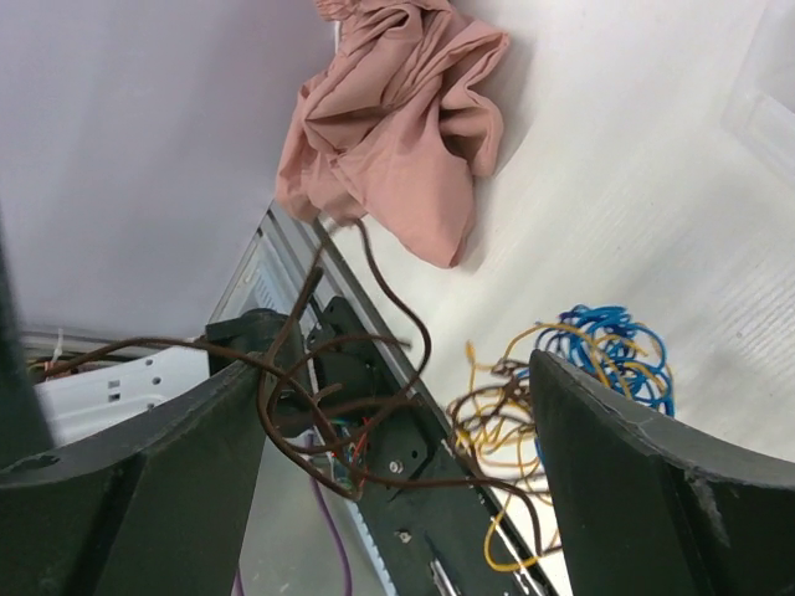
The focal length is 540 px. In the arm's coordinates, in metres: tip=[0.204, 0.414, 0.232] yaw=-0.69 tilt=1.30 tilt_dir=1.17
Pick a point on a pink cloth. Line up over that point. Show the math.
Pink cloth: pixel (393, 139)
Spot straight below the gripper: (685, 409)
Error right in the image ≈ -0.176 m
Error up in the image ≈ 0.226 m
Image right, in the arm's axes = (cos(yaw), sin(yaw)) = (cos(-0.69), sin(-0.69)) = (0.771, -0.637)
Image up, in the arm's axes = (-sin(yaw), cos(yaw)) = (0.637, 0.771)
Move = error right × image right + error up × image up = -0.176 × (0.771, -0.637) + 0.226 × (0.637, 0.771) = (0.008, 0.286) m
Target = tip + move = (0.204, 0.414) + (0.008, 0.286) = (0.212, 0.700) m
Distance to move = √(0.008² + 0.286²) = 0.286 m
Lined up already (within 0.02 m)? 0.286 ≥ 0.02, so no
